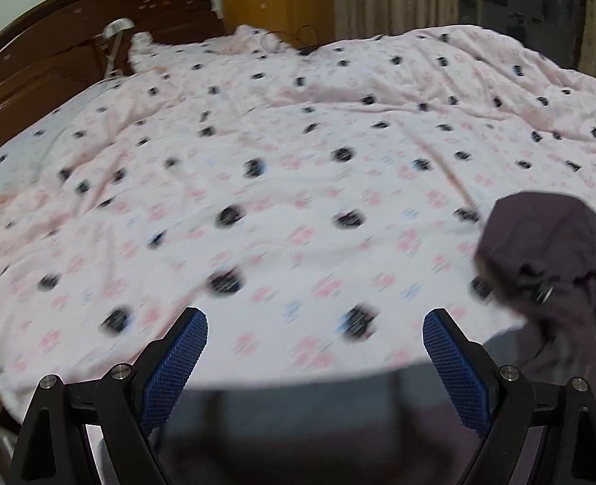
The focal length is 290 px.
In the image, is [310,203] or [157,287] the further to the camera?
[310,203]

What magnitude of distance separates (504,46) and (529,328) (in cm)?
71.1

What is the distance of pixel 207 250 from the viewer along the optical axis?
0.30m

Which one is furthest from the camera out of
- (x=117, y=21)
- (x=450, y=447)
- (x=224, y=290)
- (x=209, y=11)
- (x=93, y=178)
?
(x=209, y=11)

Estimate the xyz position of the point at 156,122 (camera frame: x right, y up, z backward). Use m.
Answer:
(-0.339, 0.280, -0.583)

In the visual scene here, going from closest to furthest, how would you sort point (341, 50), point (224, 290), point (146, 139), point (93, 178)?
point (224, 290)
point (93, 178)
point (146, 139)
point (341, 50)

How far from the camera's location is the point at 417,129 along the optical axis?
0.48 metres

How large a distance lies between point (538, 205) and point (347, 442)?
0.975ft

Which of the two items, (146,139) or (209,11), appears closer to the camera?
(146,139)

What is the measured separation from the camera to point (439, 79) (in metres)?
0.55

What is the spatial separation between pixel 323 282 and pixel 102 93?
797mm

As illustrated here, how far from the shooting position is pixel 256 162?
411 millimetres

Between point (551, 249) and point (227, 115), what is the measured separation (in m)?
0.62

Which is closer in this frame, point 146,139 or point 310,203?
point 310,203

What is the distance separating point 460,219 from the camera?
298mm

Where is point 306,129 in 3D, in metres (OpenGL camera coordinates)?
(0.014, 0.205, -0.498)

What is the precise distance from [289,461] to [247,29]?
1.27m

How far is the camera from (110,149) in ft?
1.58

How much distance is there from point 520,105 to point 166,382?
776mm

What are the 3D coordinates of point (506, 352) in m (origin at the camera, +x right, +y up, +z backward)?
(0.151, -0.082, -0.160)

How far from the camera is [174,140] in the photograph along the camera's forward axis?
0.48m

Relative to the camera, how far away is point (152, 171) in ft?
1.35

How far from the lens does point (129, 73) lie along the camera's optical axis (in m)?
0.84
